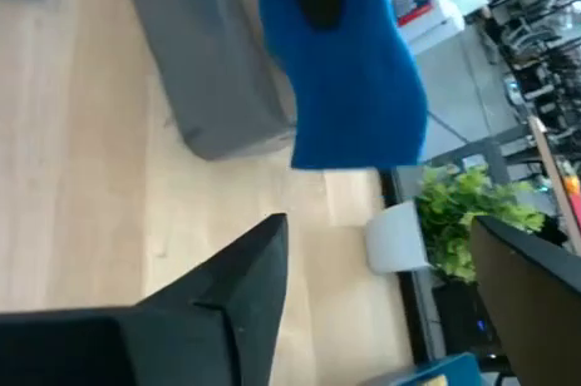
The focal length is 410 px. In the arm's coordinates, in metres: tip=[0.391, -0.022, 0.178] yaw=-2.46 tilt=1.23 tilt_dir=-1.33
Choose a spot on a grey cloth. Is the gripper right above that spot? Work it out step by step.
Grey cloth: at (202, 54)
Spot straight below the gripper: (94, 341)
Gap right in the picture ≈ -0.018 m (measured in the arm's xy plane; from this camera angle, the point appears right of the landing spot)
Gap up in the picture ≈ 0.162 m
Picture right, in the arm's axes = (cos(yaw), sin(yaw)) = (cos(-2.46), sin(-2.46)) = (-0.777, -0.630)
Picture up, in the arm's axes = (-sin(yaw), cos(yaw)) = (0.630, -0.777)
Move = gap right × picture right + gap up × picture up = -0.018 × (-0.777, -0.630) + 0.162 × (0.630, -0.777) = (0.116, -0.115) m
Target = tip + move = (0.391, -0.022) + (0.116, -0.115) = (0.507, -0.137) m
Length of the move = √(0.116² + (-0.115)²) = 0.163 m
Lined up (within 0.02 m)? 0.163 ≥ 0.02, so no
